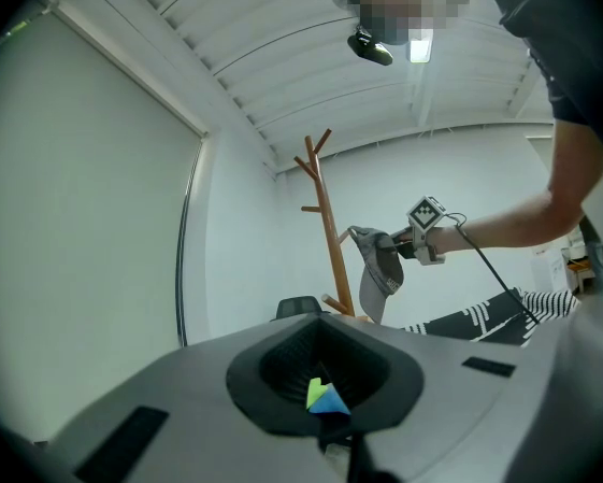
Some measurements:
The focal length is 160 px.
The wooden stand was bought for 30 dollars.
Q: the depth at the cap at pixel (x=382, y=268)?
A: I'd say 0.40 metres.
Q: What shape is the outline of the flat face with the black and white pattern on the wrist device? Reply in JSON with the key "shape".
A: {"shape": "square"}
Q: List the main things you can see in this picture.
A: coat stand, cap, person's arm, chair, patterned fabric, ceiling light
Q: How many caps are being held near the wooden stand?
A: one cap
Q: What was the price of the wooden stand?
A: The wooden stand cost 30 dollars.
